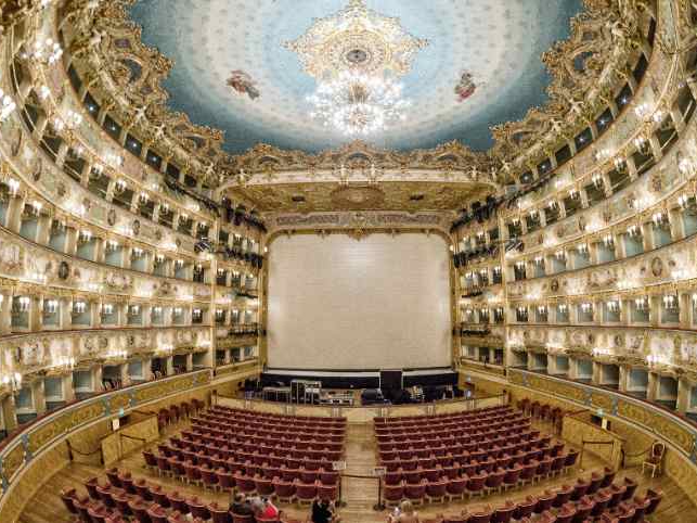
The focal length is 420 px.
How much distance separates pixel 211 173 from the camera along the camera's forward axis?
2490 centimetres

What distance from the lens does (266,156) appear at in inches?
969

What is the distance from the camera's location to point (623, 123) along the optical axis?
52.5ft

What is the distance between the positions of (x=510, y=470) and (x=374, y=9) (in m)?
15.4

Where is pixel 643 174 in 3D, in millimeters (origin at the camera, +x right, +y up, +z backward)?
(10593, 3139, -14908)

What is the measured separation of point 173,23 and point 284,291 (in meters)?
19.5

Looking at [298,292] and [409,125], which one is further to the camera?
[298,292]

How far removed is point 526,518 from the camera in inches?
391

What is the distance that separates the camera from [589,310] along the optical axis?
744 inches

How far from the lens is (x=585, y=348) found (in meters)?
18.3

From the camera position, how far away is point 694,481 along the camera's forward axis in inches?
424

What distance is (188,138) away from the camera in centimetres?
2219

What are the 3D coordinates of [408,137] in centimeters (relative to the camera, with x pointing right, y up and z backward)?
(329, 685, -2296)

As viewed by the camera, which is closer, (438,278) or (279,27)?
(279,27)

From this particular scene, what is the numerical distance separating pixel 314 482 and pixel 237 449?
12.4 ft

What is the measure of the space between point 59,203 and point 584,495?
18.6m

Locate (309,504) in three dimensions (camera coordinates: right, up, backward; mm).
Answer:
(-1103, -6844, -11790)

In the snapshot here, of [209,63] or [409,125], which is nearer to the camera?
[209,63]

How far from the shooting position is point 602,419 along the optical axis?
16468 mm

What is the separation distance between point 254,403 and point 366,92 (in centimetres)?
1582

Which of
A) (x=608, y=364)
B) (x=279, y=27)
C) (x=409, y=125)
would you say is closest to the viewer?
(x=279, y=27)

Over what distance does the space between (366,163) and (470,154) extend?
20.0 feet

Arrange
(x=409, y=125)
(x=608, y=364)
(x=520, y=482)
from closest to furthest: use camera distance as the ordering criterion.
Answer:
(x=520, y=482)
(x=608, y=364)
(x=409, y=125)
